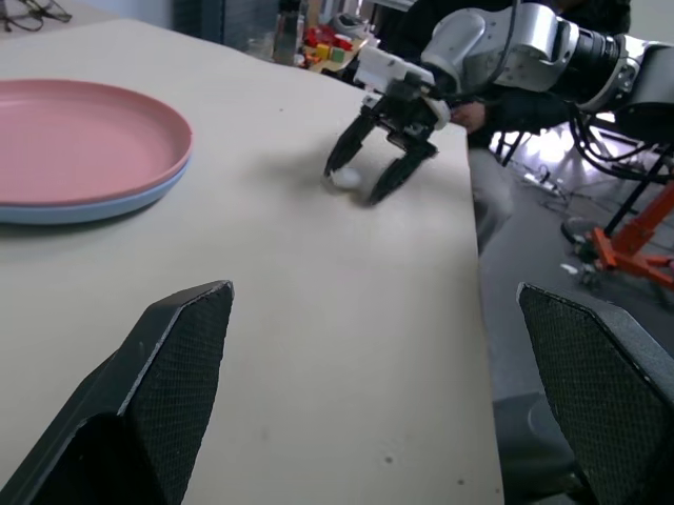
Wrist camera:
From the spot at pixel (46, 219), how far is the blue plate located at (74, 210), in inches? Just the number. 0.6
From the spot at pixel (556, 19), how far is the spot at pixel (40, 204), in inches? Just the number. 16.3
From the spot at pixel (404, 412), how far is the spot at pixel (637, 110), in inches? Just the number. 13.0
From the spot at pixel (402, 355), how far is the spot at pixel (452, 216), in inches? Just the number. 7.7
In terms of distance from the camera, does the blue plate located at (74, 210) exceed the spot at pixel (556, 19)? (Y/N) N
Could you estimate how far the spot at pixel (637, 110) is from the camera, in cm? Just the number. 35.0
